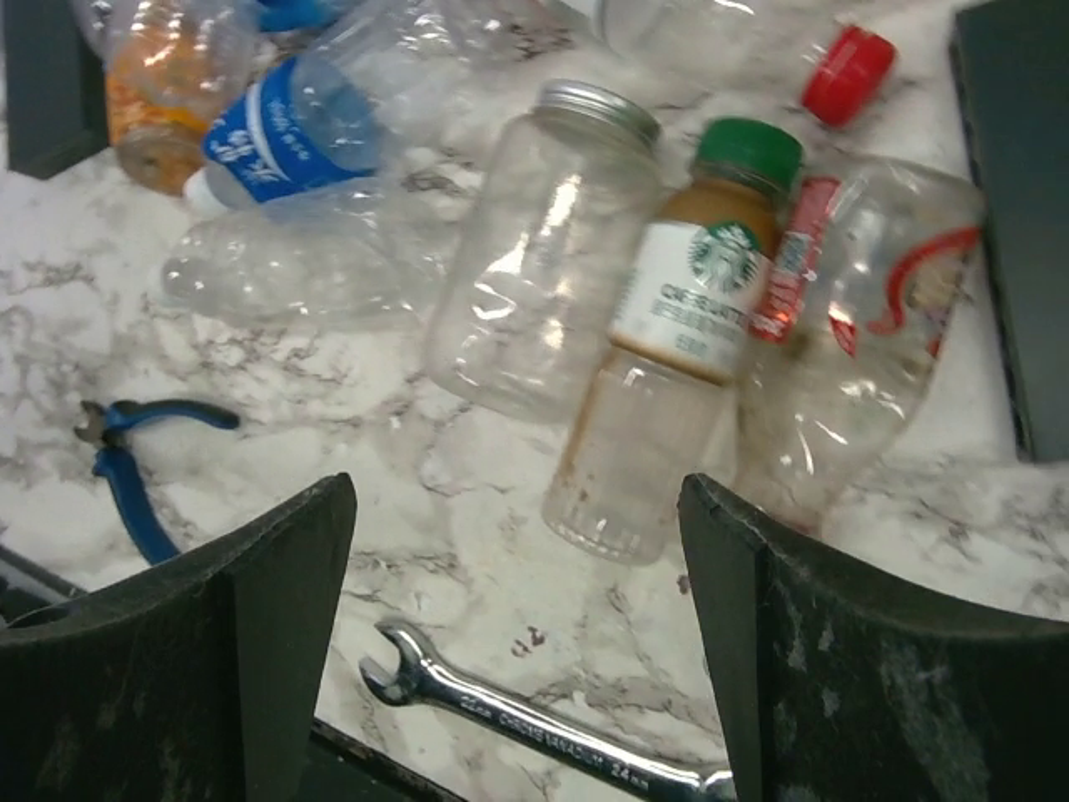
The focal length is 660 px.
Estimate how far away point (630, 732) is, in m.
0.290
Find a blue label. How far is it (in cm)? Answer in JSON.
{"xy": [258, 141], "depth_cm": 32.6}
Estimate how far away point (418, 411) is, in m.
0.347
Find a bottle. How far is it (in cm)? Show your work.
Location: (652, 410)
Edge pixels: (597, 554), (759, 122)
Apparent size = √((759 − 597)² + (554 − 122)²) = 461 px
Actual size ≈ 16.9 cm
Distance = focal length × actual size ÷ apparent size = 660 × 16.9 ÷ 461 = 24.2 cm
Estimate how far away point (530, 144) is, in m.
0.252
